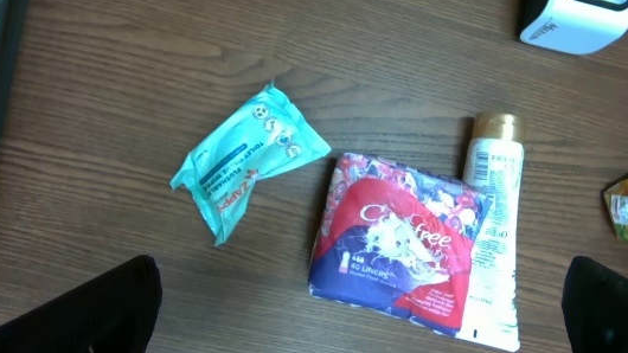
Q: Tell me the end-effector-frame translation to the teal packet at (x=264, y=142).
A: The hand-frame displacement from the fingertips to the teal packet at (x=264, y=142) is 3 inches to the left, 3 inches down and 9 inches forward.
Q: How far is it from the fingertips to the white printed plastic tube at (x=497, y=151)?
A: About 11 inches from the white printed plastic tube at (x=497, y=151).
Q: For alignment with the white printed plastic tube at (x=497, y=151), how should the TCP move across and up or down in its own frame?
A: To center the white printed plastic tube at (x=497, y=151) on the tool axis, the gripper moves 5 inches to the right and 3 inches down.
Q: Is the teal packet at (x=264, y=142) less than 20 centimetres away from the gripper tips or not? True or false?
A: false
